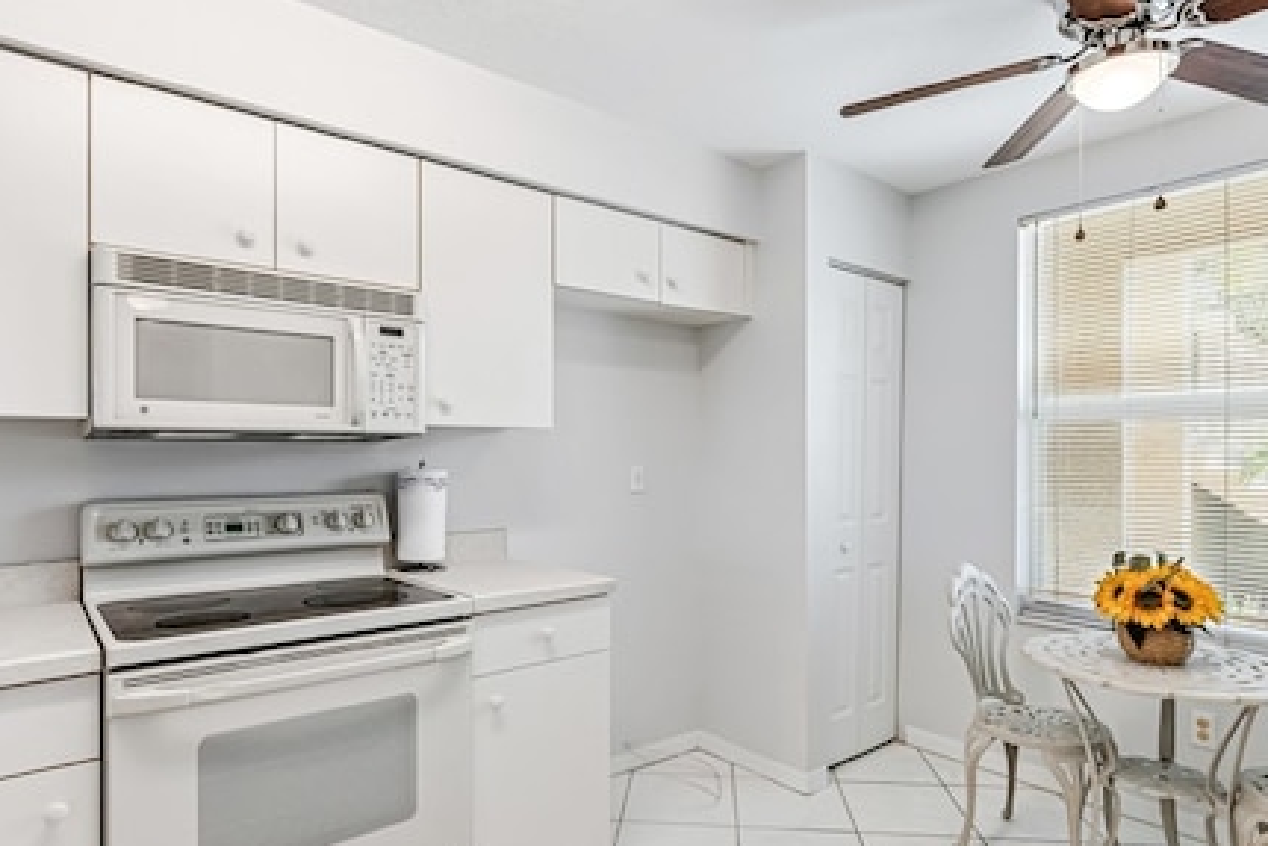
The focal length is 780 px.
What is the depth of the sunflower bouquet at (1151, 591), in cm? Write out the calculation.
Endpoints: (1093, 592), (1223, 601)
Physical size ≈ 36.9 cm
Apparent size = √((1223 - 1093)² + (601 - 592)²) = 130 px
Distance from the camera = focal length × physical size / apparent size = 780 × 36.9 / 130 = 221.4 cm
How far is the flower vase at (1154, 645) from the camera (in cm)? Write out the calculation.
Endpoints: (1114, 634), (1196, 641)
Physical size ≈ 23.1 cm
Apparent size = √((1196 - 1114)² + (641 - 634)²) = 82 px
Distance from the camera = focal length × physical size / apparent size = 780 × 23.1 / 82 = 219.7 cm
